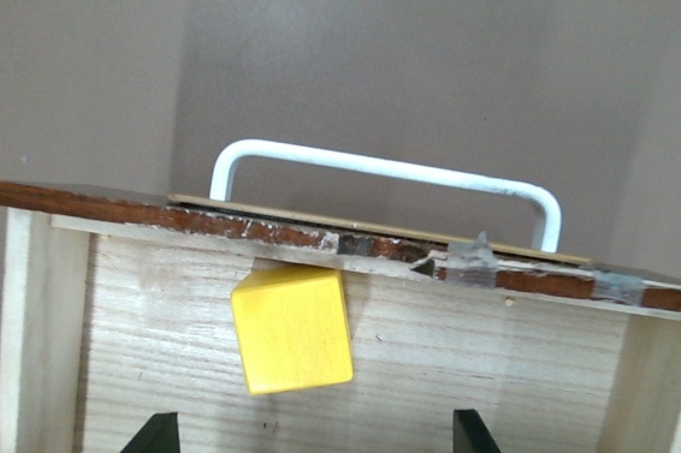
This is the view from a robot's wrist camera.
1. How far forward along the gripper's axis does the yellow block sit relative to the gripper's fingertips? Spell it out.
four centimetres
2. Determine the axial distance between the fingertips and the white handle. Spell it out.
six centimetres
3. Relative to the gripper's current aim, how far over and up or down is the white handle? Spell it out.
three centimetres to the left and ten centimetres up
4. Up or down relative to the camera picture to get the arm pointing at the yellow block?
up
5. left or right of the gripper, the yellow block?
left
